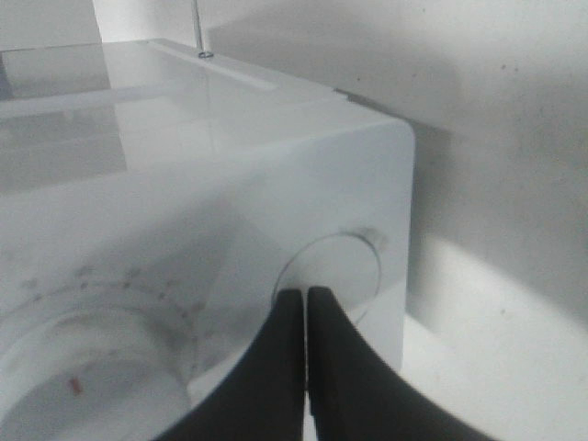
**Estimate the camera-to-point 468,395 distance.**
148 mm.

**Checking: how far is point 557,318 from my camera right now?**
115 mm.

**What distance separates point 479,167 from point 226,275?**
75 mm.

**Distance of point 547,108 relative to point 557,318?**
51 mm.

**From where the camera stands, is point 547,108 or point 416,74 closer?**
Point 547,108.

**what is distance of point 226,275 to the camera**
110 mm.

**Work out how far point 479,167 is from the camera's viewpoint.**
128 mm.

